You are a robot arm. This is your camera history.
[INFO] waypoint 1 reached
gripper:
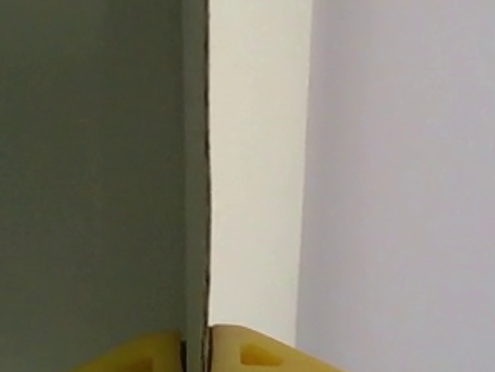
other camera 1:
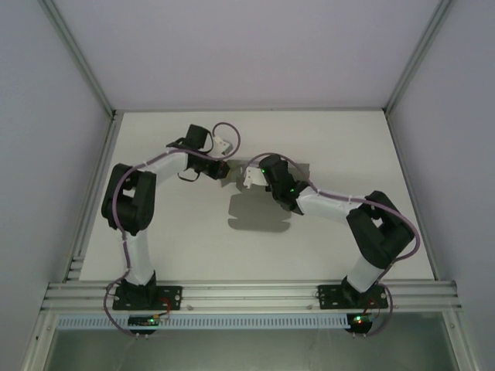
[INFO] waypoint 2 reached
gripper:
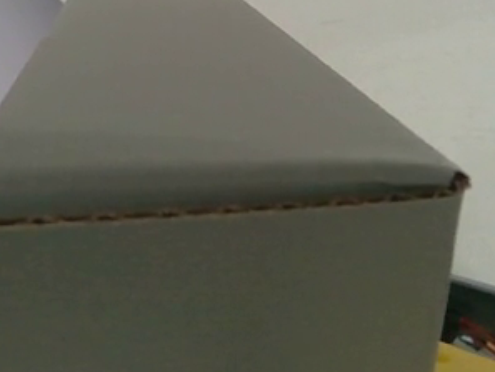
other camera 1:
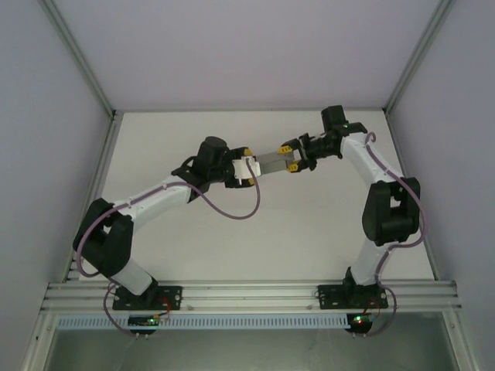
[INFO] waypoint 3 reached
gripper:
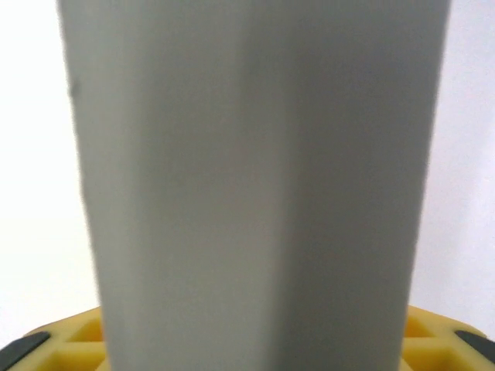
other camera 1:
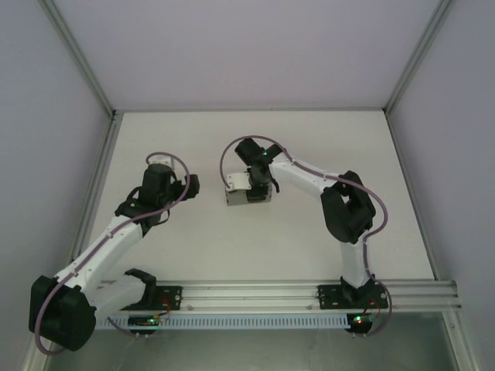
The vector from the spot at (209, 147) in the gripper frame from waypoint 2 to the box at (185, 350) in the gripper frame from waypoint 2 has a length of 0.6 in.
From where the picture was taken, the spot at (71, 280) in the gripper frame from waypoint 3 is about 5.4 in away.
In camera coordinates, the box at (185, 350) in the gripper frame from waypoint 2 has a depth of 2.0 in.
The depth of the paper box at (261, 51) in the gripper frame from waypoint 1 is 14.9 in.
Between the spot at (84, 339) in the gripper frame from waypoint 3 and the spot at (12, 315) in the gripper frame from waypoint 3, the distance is 4.0 in.
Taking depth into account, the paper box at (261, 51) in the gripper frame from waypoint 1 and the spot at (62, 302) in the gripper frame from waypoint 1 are 10.8 in apart.
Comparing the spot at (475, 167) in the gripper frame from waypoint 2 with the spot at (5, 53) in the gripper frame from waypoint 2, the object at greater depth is the spot at (5, 53) in the gripper frame from waypoint 2.
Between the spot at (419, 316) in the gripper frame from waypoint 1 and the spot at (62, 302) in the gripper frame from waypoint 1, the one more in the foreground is the spot at (62, 302) in the gripper frame from waypoint 1.
